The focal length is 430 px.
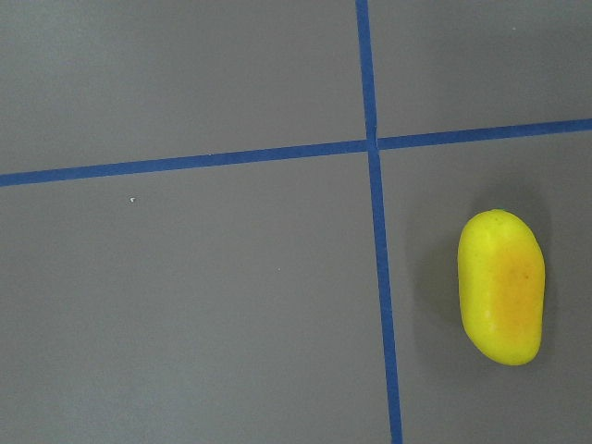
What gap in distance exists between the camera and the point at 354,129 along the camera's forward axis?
368 mm

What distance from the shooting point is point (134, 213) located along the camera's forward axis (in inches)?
14.89

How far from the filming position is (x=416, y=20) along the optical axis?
36.2 cm

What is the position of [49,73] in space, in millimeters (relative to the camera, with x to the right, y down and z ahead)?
(-216, -132, 374)

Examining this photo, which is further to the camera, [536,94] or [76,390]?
[76,390]

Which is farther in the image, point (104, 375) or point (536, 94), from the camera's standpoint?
point (104, 375)

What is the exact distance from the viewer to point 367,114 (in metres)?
0.367

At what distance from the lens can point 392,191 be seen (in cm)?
37.0

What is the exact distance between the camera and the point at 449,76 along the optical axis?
36.4cm

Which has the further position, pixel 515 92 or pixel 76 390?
pixel 76 390

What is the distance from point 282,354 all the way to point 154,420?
131mm

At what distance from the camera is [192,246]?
14.88 inches

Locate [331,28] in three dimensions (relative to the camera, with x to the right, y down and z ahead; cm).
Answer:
(3.0, -16.6, 36.4)

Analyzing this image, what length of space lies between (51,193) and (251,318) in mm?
209

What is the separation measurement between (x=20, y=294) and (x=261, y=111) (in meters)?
0.271

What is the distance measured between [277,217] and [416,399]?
7.94 inches

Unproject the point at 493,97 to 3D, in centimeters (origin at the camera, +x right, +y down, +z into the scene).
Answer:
(16.7, -10.7, 36.3)

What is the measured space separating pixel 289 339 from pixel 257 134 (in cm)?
18.2

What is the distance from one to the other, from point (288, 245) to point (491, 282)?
164 millimetres

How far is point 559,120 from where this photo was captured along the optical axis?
36.2cm

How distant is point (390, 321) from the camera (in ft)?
1.233
